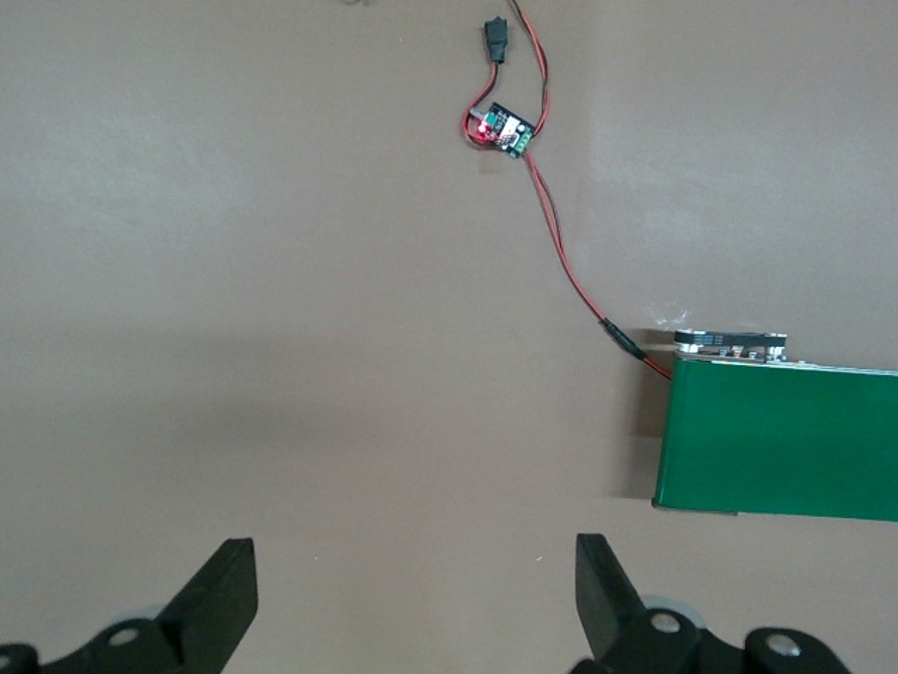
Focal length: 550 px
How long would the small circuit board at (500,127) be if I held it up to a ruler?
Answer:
6.2cm
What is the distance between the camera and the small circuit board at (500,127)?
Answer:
53.1cm
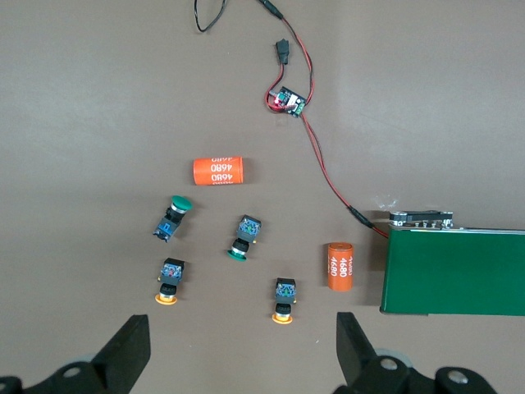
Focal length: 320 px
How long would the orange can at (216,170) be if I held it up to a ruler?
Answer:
8.1cm
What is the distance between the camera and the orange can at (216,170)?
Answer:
53.2cm
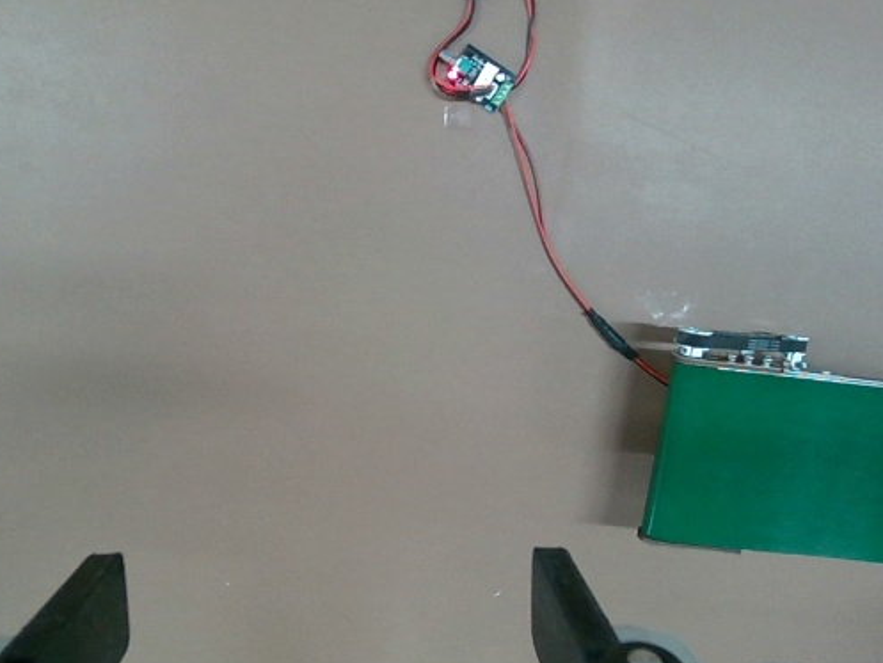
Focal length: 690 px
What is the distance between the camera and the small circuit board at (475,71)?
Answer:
55.7cm
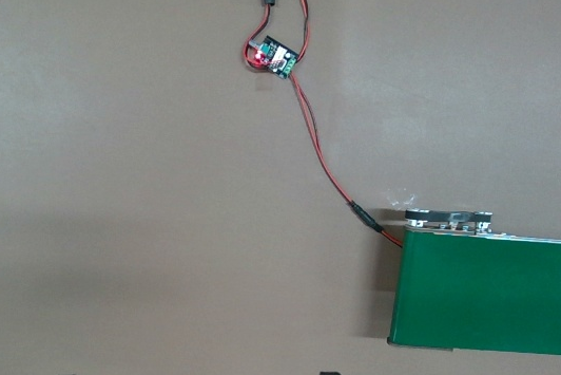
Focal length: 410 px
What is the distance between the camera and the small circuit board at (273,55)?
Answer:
52.3cm
